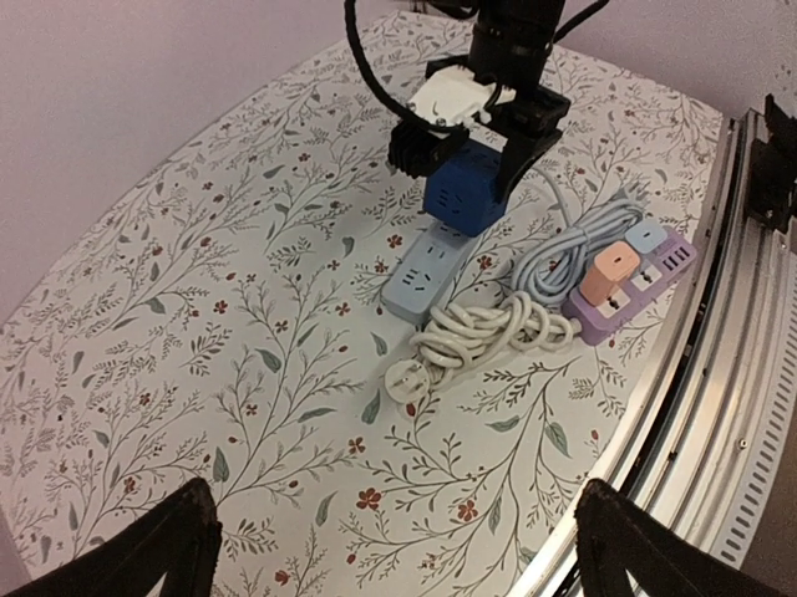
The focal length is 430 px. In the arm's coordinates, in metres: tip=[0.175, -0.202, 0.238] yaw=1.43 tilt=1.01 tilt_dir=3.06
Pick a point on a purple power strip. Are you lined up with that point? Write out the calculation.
Purple power strip: pixel (663, 268)
Going straight down, the gripper lands at: (427, 528)
Offset right in the image ≈ 0.237 m
Offset up in the image ≈ 0.204 m
Image right, in the arm's axes = (cos(yaw), sin(yaw)) = (cos(1.43), sin(1.43)) = (0.140, 0.990)
Image up, in the arm's axes = (-sin(yaw), cos(yaw)) = (-0.990, 0.140)
Move = offset right × image right + offset up × image up = 0.237 × (0.140, 0.990) + 0.204 × (-0.990, 0.140) = (-0.169, 0.263) m
New position = tip + move = (0.175, -0.202) + (-0.169, 0.263) = (0.006, 0.061) m
Distance to move = √((-0.169)² + 0.263²) = 0.313 m
Lined up (within 0.02 m)? 0.313 ≥ 0.02, so no
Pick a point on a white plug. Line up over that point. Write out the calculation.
White plug: pixel (407, 379)
Going straight down, the gripper lands at: (427, 528)
Offset right in the image ≈ -0.010 m
Offset up in the image ≈ 0.109 m
Image right, in the arm's axes = (cos(yaw), sin(yaw)) = (cos(1.43), sin(1.43)) = (0.140, 0.990)
Image up, in the arm's axes = (-sin(yaw), cos(yaw)) = (-0.990, 0.140)
Move = offset right × image right + offset up × image up = -0.010 × (0.140, 0.990) + 0.109 × (-0.990, 0.140) = (-0.109, 0.005) m
New position = tip + move = (0.175, -0.202) + (-0.109, 0.005) = (0.066, -0.197) m
Distance to move = √((-0.109)² + 0.005²) = 0.109 m
Lined up already (within 0.02 m)? 0.109 ≥ 0.02, so no
